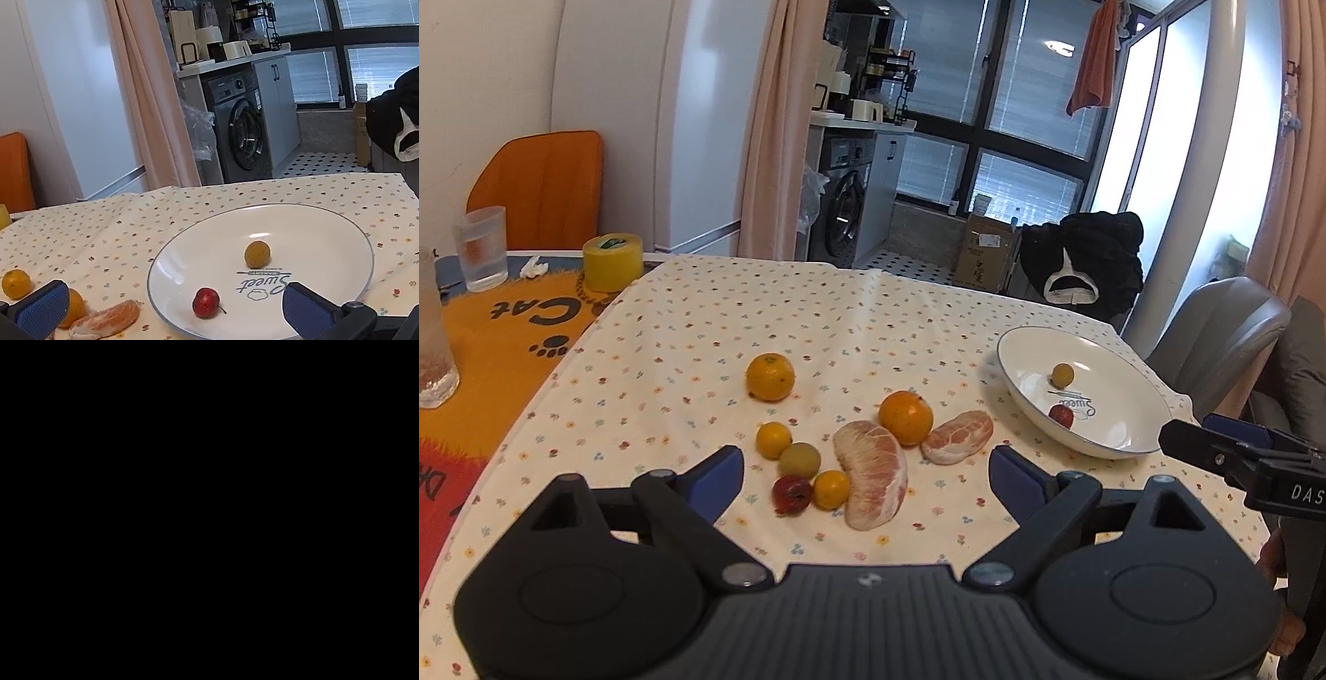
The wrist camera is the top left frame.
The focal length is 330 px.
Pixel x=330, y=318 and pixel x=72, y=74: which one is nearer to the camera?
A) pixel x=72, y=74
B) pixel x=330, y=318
B)
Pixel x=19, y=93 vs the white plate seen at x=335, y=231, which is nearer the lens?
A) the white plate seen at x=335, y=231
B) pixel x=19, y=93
A)
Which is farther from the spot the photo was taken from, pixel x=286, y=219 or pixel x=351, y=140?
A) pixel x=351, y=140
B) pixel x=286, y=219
A)
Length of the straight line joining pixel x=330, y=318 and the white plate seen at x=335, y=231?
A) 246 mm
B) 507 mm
A)
